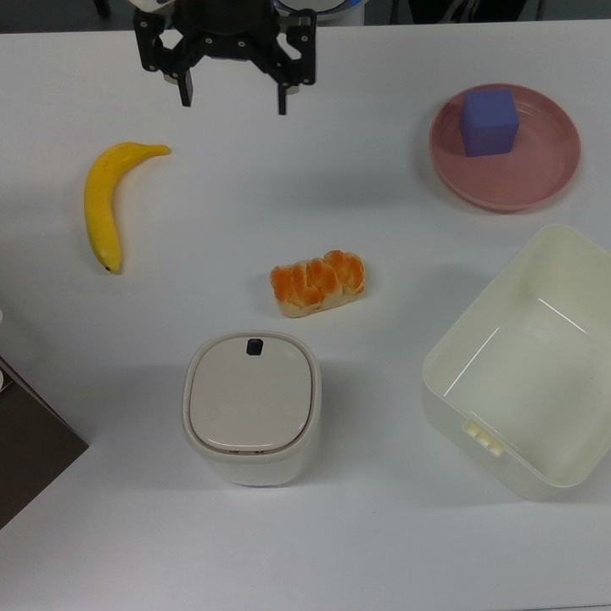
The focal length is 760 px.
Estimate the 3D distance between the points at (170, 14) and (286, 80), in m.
0.10
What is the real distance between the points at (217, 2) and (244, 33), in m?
0.06
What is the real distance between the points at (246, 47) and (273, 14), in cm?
3.3
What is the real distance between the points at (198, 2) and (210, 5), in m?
0.008
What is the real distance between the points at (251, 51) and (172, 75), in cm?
8.0
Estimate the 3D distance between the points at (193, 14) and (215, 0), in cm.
2.6
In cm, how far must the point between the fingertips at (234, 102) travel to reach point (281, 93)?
5.4
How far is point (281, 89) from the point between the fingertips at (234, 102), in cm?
5.7
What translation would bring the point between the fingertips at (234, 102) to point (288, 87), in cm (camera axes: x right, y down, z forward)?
5.1, -0.5, -2.9
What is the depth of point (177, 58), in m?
0.62
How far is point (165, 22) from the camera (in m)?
0.59
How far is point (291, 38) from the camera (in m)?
0.60
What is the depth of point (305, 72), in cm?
62.8
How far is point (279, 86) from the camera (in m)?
0.64
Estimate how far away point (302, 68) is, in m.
0.62
